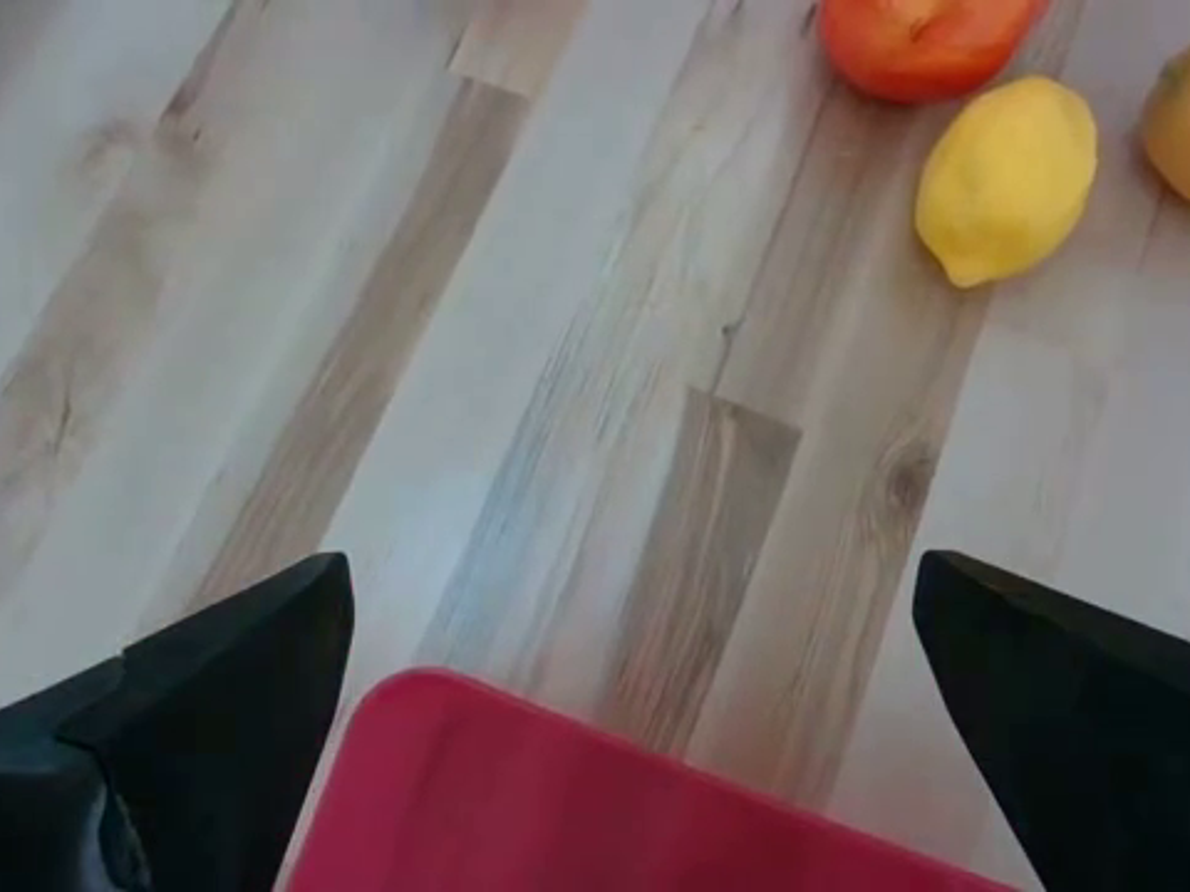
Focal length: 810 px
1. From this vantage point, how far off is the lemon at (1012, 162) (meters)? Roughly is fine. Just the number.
0.24
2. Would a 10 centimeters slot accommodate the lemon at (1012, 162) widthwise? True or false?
True.
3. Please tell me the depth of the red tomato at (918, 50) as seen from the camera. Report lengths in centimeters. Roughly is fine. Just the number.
26
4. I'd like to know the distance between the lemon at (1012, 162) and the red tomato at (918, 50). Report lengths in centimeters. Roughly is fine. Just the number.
5
